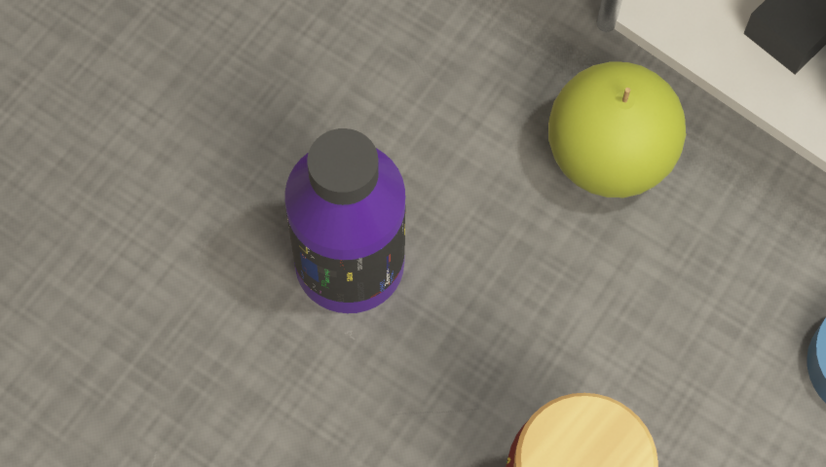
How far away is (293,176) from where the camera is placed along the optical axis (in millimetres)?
712

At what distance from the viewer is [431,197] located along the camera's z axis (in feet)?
2.630

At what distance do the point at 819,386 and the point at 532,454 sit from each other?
0.177 m

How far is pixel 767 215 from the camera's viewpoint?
0.800m

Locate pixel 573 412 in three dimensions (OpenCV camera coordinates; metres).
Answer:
(0.065, 0.073, 0.661)

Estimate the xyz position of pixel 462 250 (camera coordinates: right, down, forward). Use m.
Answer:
(0.024, 0.008, 0.791)

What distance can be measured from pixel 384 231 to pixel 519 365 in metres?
0.109

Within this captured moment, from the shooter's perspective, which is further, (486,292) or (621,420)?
(486,292)

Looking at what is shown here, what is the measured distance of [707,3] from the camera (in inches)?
32.97

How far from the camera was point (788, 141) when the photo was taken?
81.1 cm

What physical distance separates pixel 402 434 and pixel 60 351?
6.58 inches

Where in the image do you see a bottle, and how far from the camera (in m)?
(347,222), 0.696 m

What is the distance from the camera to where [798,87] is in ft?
2.686

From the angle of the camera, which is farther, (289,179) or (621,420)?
(289,179)

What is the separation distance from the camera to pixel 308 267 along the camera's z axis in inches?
29.11

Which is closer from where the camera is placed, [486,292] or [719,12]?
[486,292]

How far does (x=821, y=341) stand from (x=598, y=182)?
0.418 feet

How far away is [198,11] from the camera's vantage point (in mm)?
842
